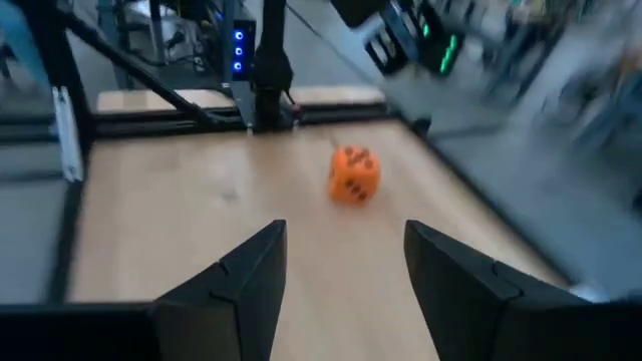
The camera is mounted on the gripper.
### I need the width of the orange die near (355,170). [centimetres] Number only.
8.7

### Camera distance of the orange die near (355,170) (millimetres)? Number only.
566

